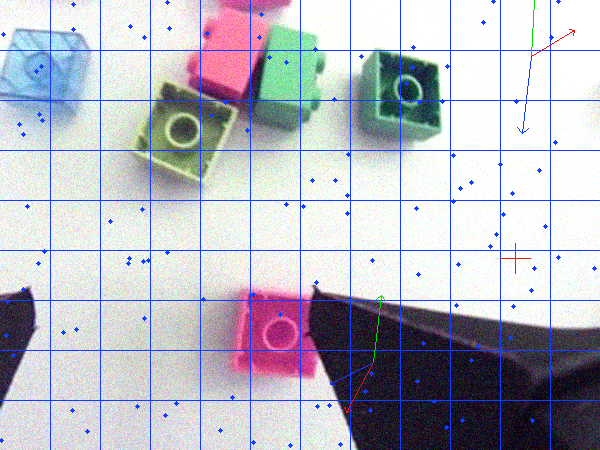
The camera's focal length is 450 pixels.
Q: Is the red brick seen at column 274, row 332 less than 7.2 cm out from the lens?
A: No
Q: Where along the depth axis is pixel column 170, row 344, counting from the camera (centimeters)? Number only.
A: 17.3
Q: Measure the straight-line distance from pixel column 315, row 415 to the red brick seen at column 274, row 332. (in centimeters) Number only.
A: 5.0
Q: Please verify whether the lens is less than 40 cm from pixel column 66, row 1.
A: Yes
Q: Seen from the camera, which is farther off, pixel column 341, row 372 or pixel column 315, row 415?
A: pixel column 315, row 415
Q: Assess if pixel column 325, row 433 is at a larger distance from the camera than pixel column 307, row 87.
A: Yes
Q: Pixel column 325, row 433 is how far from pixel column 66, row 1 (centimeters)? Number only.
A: 23.4
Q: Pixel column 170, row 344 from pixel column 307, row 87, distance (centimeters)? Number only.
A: 11.5
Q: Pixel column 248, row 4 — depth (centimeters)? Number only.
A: 18.1
